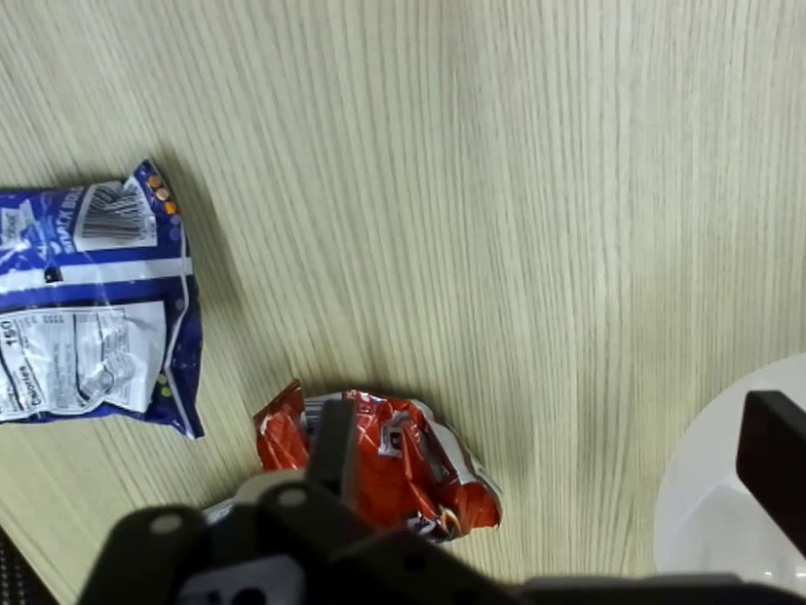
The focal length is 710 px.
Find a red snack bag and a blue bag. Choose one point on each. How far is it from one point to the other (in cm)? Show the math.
Red snack bag: at (429, 494), depth ≈ 34.2 cm
Blue bag: at (52, 269), depth ≈ 31.6 cm
Gap across the image ≈ 19.8 cm
Depth gap = 34.2 - 31.6 = 2.6 cm
Total distance = sqrt(gap across the image^2 + depth gap^2) = sqrt(19.8^2 + 2.6^2) = 20.0 cm
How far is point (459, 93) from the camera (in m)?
0.304
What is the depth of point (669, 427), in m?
0.408
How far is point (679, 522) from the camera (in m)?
0.333
